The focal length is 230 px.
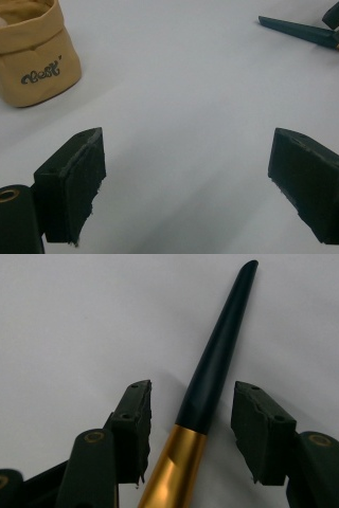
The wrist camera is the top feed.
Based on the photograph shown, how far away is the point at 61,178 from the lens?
63 mm

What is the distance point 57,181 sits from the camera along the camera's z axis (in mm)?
63

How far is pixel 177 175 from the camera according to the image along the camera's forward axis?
18.4 cm

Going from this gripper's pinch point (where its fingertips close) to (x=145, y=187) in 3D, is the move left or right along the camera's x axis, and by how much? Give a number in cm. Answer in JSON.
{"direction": "left", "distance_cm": 2.7}

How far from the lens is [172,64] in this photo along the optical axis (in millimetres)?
257

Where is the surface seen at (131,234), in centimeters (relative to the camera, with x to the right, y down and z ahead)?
(-2.7, 7.4, 15.8)

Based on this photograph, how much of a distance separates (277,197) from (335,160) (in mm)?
117

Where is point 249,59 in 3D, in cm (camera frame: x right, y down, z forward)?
(9.2, -7.7, 26.4)

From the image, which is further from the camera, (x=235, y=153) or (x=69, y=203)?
(x=235, y=153)

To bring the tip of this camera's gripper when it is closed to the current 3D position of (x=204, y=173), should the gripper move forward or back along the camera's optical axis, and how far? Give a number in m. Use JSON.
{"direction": "forward", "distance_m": 0.072}

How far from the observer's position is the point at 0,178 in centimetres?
17.8

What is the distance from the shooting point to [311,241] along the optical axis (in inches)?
6.23

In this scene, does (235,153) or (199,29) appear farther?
(199,29)

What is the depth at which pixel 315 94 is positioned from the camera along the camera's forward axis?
235 millimetres

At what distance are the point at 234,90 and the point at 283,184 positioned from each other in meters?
0.160

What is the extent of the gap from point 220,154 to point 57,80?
0.162 m

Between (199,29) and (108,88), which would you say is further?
(199,29)

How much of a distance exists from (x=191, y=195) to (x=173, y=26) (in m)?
0.218

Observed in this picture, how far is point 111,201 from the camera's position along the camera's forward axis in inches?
6.72

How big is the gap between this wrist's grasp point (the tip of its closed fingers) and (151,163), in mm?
82

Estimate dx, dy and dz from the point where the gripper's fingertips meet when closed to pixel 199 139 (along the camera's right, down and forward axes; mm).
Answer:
(18, 3, 90)

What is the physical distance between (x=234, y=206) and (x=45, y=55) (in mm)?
194

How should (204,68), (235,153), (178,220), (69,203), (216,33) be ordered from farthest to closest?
(216,33) > (204,68) > (235,153) > (178,220) > (69,203)

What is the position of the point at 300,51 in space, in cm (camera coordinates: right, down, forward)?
(15.6, -9.1, 27.4)

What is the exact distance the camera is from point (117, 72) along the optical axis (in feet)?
0.814

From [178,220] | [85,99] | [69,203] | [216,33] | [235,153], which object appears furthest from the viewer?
[216,33]

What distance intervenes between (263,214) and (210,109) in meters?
0.101
